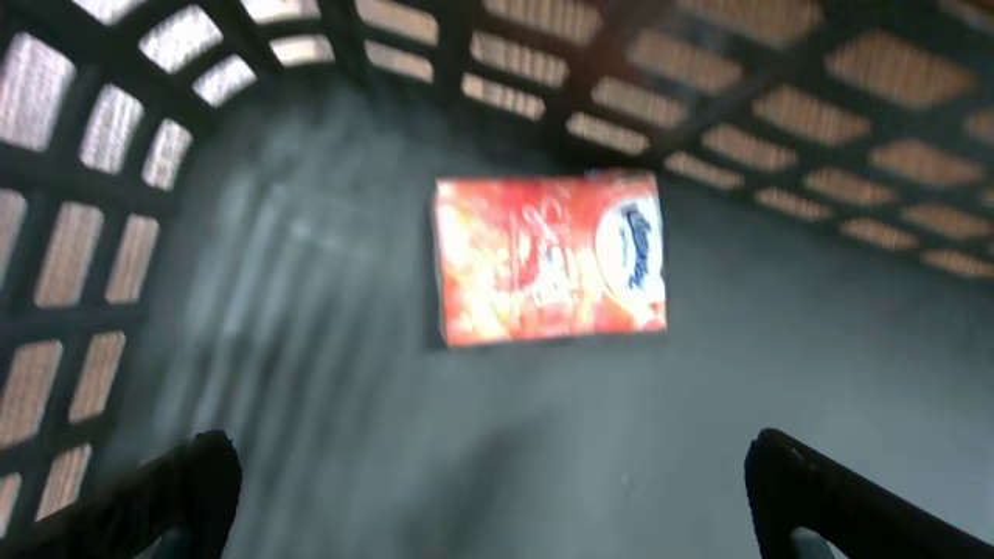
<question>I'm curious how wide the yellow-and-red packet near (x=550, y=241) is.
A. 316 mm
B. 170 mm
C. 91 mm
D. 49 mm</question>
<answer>D</answer>
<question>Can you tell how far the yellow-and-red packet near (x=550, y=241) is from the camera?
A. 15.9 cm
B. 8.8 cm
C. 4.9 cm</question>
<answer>A</answer>
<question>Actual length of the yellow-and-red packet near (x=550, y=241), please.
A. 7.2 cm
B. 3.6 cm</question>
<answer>A</answer>
